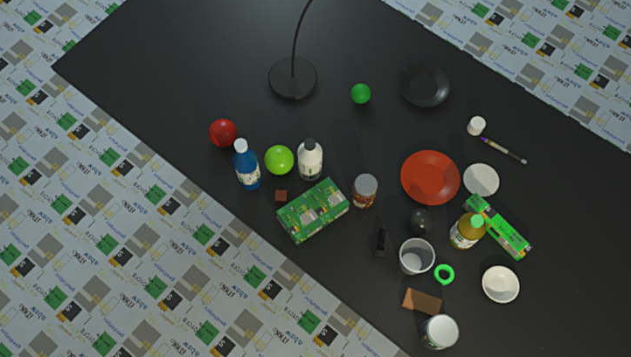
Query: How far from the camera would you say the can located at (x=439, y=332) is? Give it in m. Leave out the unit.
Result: 1.3
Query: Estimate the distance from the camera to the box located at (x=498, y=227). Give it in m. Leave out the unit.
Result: 1.4
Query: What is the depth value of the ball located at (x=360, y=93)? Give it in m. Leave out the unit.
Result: 1.5
